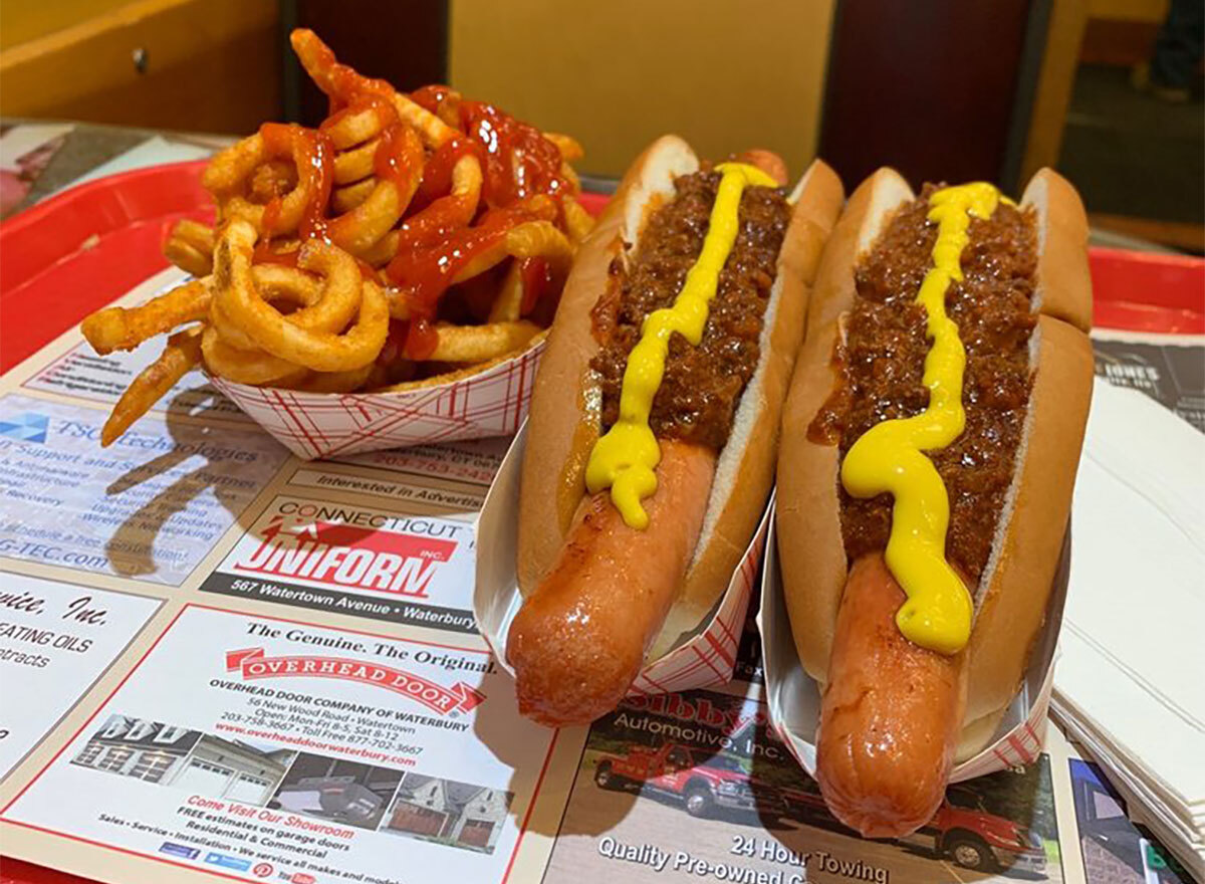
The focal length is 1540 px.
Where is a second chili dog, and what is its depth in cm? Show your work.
Pixel: (932, 478)
Opposite edges: (879, 835), (980, 184)
Span in pixels = sqrt((980 - 879)^2 + (835 - 184)^2) = 659 px
Actual span ≈ 12.6 cm
Depth = focal length * actual span / span in pixels = 1540 * 12.6 / 659 = 29.4 cm
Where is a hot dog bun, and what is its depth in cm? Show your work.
Pixel: (1032, 463)
Opposite edges: (960, 757), (1037, 174)
Span in pixels = sqrt((1037 - 960)^2 + (757 - 174)^2) = 588 px
Actual span ≈ 11.4 cm
Depth = focal length * actual span / span in pixels = 1540 * 11.4 / 588 = 29.9 cm
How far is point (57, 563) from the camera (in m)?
0.323
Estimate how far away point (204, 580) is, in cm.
32.1
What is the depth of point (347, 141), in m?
0.345
